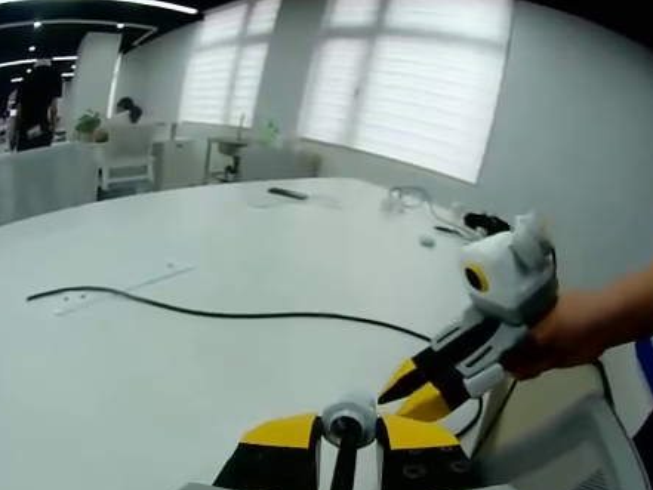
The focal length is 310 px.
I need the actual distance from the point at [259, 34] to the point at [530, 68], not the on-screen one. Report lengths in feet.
about 9.7ft
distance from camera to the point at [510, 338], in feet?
about 0.7ft
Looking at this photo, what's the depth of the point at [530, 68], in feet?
about 5.4ft
